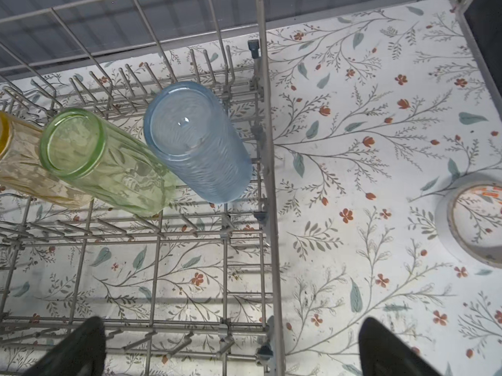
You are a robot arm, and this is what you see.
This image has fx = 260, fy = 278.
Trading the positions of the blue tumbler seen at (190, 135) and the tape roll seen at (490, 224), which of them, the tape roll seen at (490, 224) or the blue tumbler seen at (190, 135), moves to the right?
the blue tumbler
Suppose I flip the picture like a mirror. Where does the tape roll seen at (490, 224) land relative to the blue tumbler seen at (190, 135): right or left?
left
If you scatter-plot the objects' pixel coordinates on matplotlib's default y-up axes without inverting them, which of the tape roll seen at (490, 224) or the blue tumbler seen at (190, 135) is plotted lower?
the blue tumbler
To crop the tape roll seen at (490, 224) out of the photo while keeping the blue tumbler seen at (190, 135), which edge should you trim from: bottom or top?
bottom
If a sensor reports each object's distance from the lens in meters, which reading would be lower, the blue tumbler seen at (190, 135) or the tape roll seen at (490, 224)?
the blue tumbler
